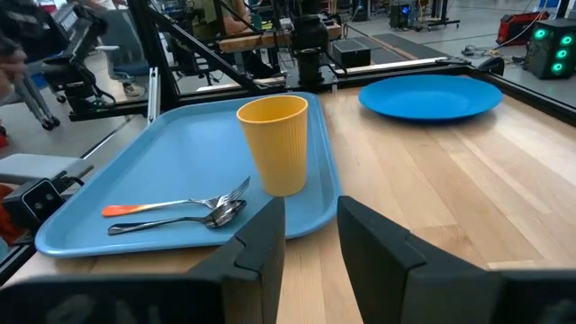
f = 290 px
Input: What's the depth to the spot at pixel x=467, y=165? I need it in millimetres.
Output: 371 millimetres.
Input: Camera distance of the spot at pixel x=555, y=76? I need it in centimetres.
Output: 297.1 centimetres.
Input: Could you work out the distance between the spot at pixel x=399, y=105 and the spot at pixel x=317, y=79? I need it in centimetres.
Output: 21.9 centimetres.
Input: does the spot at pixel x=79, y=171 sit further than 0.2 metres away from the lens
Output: Yes.
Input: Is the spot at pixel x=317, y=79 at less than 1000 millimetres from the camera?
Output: Yes.
